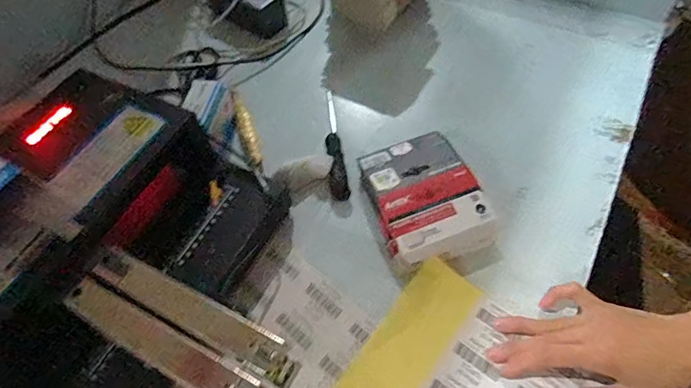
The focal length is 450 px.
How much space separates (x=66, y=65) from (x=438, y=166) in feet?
1.802

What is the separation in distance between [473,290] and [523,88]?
28.5 centimetres

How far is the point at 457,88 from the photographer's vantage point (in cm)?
58.4

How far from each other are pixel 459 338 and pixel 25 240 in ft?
1.222

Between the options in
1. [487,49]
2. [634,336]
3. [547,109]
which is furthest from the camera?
[487,49]

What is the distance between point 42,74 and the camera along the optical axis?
62.7 centimetres

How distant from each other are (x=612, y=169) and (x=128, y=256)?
49.9 centimetres

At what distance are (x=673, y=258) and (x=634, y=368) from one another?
26.0cm

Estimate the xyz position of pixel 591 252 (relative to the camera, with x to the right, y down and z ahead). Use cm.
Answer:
(24.5, 5.9, 44.5)

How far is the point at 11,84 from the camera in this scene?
601 millimetres

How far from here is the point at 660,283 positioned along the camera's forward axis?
54.6 cm

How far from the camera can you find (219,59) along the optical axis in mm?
626

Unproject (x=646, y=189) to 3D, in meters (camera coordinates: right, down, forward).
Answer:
(0.685, -0.010, 1.012)

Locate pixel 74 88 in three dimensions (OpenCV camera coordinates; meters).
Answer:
(-0.275, -0.107, 0.459)

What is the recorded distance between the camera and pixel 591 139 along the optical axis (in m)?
0.522

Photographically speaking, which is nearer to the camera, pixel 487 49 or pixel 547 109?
pixel 547 109

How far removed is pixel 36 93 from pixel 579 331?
71.0cm

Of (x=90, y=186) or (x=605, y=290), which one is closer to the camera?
(x=90, y=186)

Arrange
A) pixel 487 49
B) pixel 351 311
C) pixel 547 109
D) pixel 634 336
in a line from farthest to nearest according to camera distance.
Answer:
pixel 487 49 > pixel 547 109 > pixel 351 311 > pixel 634 336

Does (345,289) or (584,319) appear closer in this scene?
(584,319)

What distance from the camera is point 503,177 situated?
1.632ft

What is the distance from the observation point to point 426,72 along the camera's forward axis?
1.994 feet

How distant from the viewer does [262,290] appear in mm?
454
